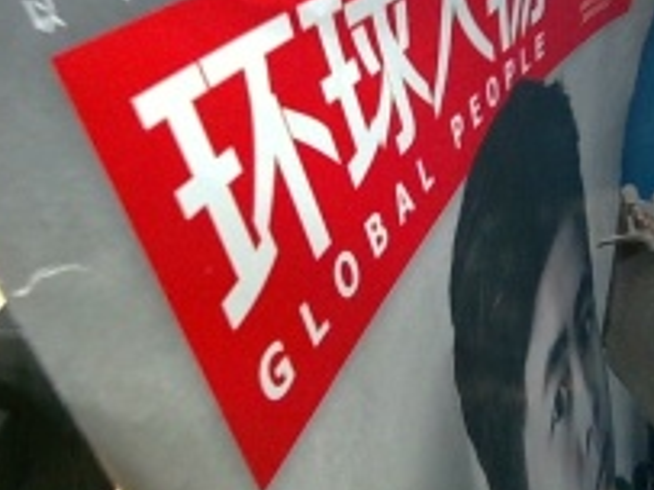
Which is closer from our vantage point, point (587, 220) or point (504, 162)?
point (504, 162)

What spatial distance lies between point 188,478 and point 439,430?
0.195 feet

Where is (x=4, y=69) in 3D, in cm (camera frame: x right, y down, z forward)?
(-2.8, -1.6, 6.1)

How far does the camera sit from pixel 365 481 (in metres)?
0.105

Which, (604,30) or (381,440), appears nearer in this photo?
(381,440)

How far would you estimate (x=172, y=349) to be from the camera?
0.247ft

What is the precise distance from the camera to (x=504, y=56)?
14.6 cm

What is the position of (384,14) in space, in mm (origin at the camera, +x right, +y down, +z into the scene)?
(9, -37, 110)

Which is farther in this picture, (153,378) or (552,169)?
(552,169)

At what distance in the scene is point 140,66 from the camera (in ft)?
0.240

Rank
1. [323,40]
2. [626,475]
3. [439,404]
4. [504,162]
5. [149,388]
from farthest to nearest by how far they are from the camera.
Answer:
[626,475] > [504,162] > [439,404] > [323,40] > [149,388]

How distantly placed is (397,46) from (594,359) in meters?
0.123

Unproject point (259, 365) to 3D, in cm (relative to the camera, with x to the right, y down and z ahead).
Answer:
(-0.8, 1.5, 8.7)

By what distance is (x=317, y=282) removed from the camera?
0.316ft

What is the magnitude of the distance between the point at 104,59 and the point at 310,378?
0.049 meters

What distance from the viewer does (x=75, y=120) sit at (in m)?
0.067

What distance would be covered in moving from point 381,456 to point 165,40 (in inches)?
2.73

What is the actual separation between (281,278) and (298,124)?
21 mm

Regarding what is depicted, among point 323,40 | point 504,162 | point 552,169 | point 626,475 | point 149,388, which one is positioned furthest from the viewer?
point 626,475

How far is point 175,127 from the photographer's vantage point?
7.7cm

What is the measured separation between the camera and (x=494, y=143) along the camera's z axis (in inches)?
5.72

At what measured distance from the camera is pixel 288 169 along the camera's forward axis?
3.62 inches

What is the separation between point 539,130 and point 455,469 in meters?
0.081
